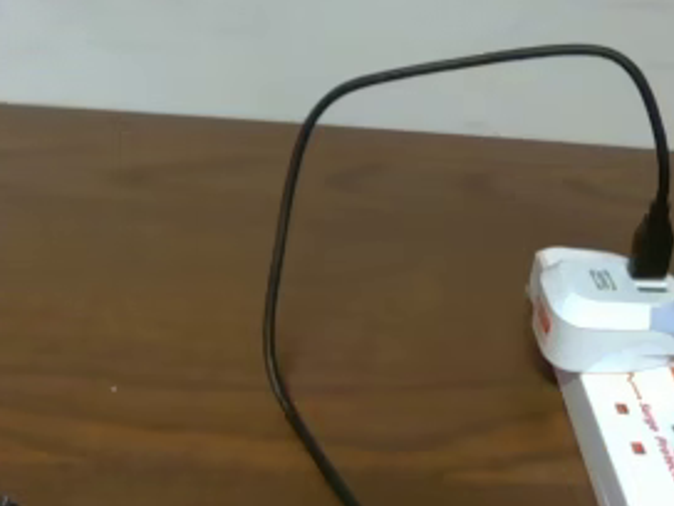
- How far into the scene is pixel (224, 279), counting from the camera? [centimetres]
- 43.3 cm, roughly.
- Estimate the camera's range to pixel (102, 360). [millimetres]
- 375 mm from the camera.
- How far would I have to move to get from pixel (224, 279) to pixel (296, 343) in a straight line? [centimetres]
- Roughly 6.6 cm in a straight line.
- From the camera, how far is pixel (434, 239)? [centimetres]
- Looks like 47.8 cm.
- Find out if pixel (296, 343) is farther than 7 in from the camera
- Yep
